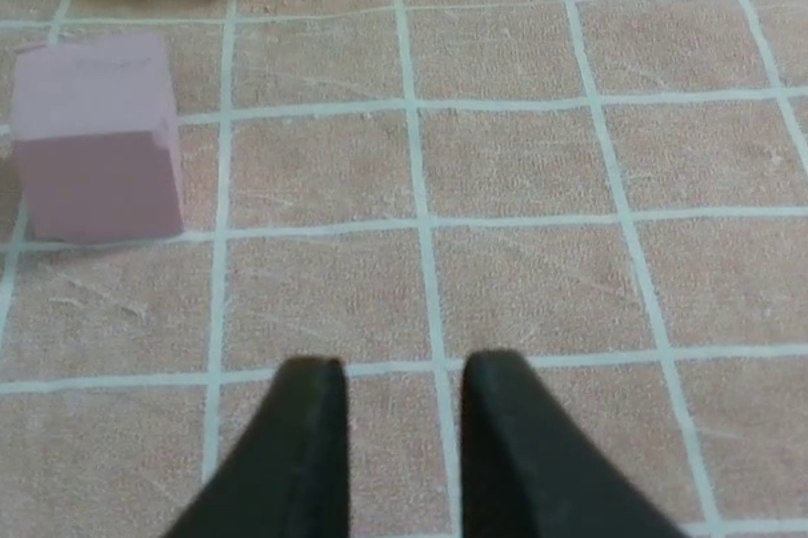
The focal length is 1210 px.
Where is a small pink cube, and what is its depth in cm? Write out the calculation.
Location: (96, 137)
Opposite edges: (87, 41), (104, 242)
Apparent span = √((104 − 87)² + (242 − 41)²) = 202 px
Physical span ≈ 4.7 cm
Distance = focal length × physical span ÷ apparent span = 1210 × 4.7 ÷ 202 = 28.2 cm
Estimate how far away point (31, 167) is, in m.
0.27
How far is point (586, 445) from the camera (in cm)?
9.5
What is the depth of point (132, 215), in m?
0.28
